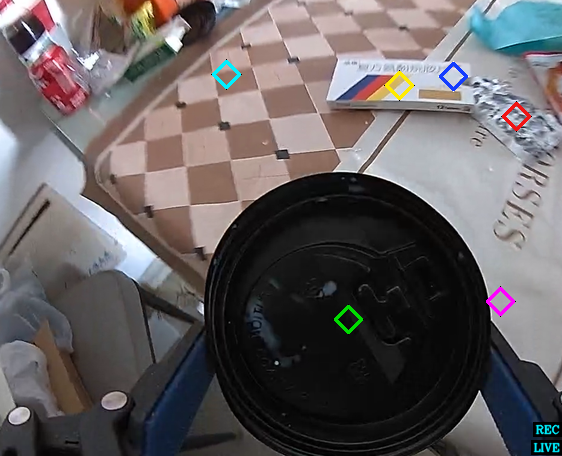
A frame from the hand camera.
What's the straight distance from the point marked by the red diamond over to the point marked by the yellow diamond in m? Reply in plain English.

~0.122 m

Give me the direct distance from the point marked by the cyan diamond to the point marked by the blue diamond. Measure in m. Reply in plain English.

Roughly 0.259 m in a straight line.

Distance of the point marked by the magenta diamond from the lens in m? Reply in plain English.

Its depth is about 0.229 m.

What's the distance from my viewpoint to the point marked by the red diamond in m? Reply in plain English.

Roughly 0.293 m from the viewpoint.

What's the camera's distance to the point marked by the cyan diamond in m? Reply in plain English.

Roughly 0.415 m.

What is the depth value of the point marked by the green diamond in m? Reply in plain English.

I'd estimate 0.111 m.

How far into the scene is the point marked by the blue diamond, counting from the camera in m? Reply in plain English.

Approximately 0.323 m.

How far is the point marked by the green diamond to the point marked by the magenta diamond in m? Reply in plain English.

Approximately 0.182 m.

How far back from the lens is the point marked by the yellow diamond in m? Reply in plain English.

0.333 m, roughly.

